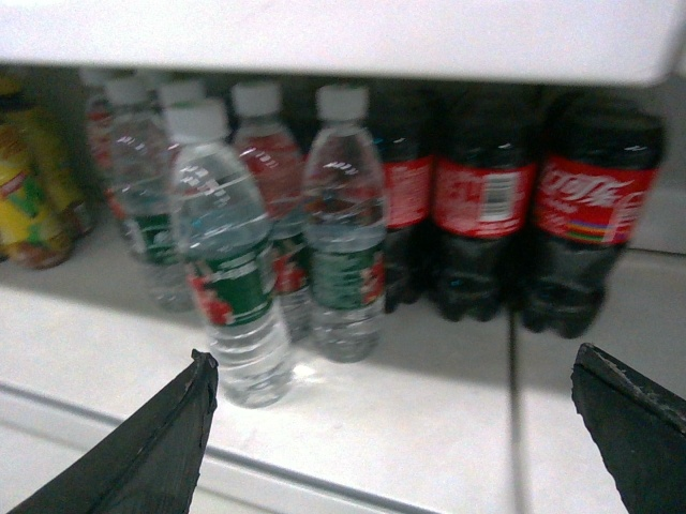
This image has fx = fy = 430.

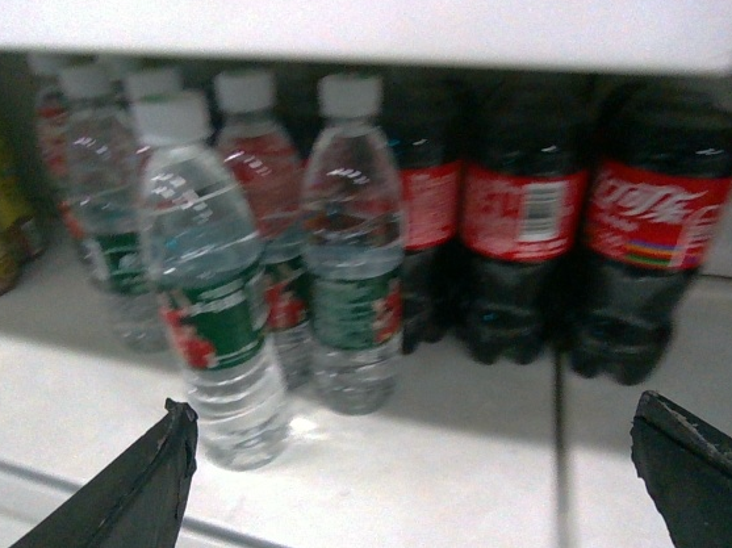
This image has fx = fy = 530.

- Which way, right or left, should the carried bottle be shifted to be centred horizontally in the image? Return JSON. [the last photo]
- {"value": "right"}
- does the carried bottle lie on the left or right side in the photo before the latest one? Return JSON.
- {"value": "left"}
